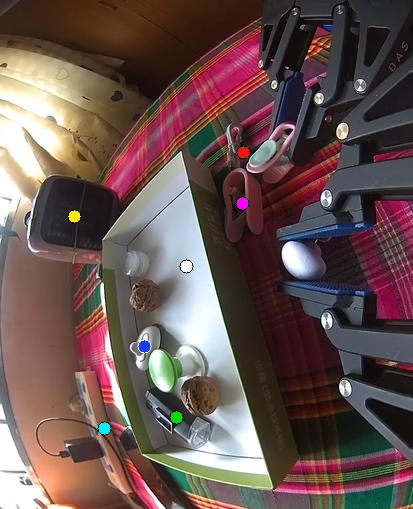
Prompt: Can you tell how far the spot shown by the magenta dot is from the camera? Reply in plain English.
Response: Judging by eye, the spot shown by the magenta dot is 14.7 cm from the camera.

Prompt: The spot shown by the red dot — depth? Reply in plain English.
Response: The range from the camera to the spot shown by the red dot is 15.9 cm.

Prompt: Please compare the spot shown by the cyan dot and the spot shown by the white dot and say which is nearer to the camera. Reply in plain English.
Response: In the depth comparison of the spot shown by the cyan dot and the spot shown by the white dot, the closer one is the spot shown by the white dot.

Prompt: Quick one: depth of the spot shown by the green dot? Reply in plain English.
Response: Along the camera's viewing axis, the spot shown by the green dot is 14.0 cm out.

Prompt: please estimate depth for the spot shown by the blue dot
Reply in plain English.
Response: The picture puts the spot shown by the blue dot at a depth of 17.7 cm.

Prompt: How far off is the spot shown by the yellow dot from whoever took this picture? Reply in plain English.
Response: Along the camera's viewing axis, the spot shown by the yellow dot is 25.5 cm out.

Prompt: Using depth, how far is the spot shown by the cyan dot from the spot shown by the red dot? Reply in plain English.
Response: The real-world distance between the spot shown by the cyan dot and the spot shown by the red dot is approximately 43.9 cm.

